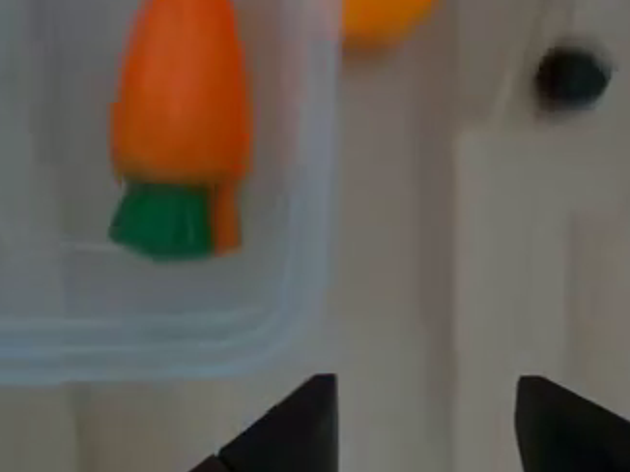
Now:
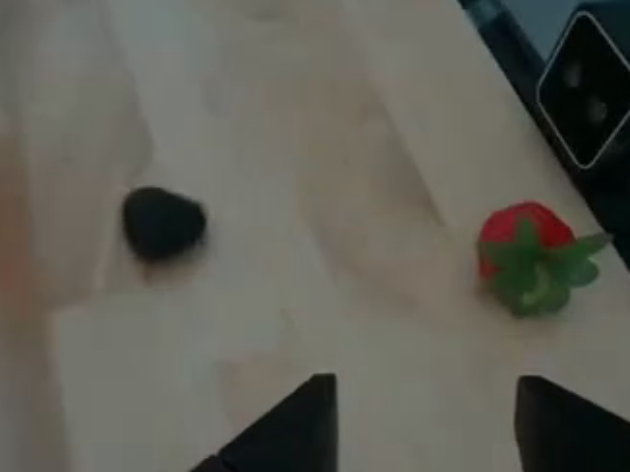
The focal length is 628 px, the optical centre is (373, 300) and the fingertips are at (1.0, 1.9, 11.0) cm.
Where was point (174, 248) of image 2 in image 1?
[572, 96]
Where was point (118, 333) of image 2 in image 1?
[510, 165]
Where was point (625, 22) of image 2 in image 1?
out of view
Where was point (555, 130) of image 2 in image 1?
out of view
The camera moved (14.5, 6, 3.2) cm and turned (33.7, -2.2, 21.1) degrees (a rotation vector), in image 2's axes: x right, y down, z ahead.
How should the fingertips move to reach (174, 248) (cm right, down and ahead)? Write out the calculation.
Match in image 1: (572, 96)
Lens distortion: small
With the camera's turn undone = (572, 96) rotated by (-33.7, 2.2, -21.1) degrees = (573, 406)
Shift in x = 573 - 174 = 399 px
Pixels from centre = 573 - 373 = 200 px
Depth = (focal length · move right - pixels from centre · move ahead) / shift = (628 · 14.5 - 200 · 3.2) / 399 = (9106 - 640) / 399 = 8466 / 399 = 21.2 cm
Right of the camera = (x - centre x) · depth / focal length = (174 - 373) · 21.2 / 628 = -6.7 cm
Down from the camera = (y - centre y) · depth / focal length = (248 - 300) · 21.2 / 628 = -1.8 cm
From the fingertips = (right, down, depth) - fingertips = (-6.7, -1.8, 21.2) - (1.0, 1.9, 11.0) = (-7.7, -3.7, 10.2) cm
If I closed now, would that point be between the fingertips? no
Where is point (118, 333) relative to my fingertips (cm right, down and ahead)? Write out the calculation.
Match in image 1: (510, 165)
Lens distortion: small
With the camera's turn undone = (510, 165) rotated by (-33.7, 2.2, -21.1) degrees = (550, 491)
Shift in x = 550 - 118 = 432 px
Pixels from centre = 550 - 373 = 177 px
Depth = (focal length · move right - pixels from centre · move ahead) / shift = (628 · 14.5 - 177 · 3.2) / 432 = (9106 - 566.4) / 432 = 8539.6 / 432 = 19.8 cm
Right of the camera = (x - centre x) · depth / focal length = (118 - 373) · 19.8 / 628 = -8.0 cm
Down from the camera = (y - centre y) · depth / focal length = (333 - 300) · 19.8 / 628 = 1.0 cm
From the fingertips = (right, down, depth) - fingertips = (-8.0, 1.0, 19.8) - (1.0, 1.9, 11.0) = (-9.0, -0.9, 8.8) cm
If I closed now, would that point be between the fingertips? no
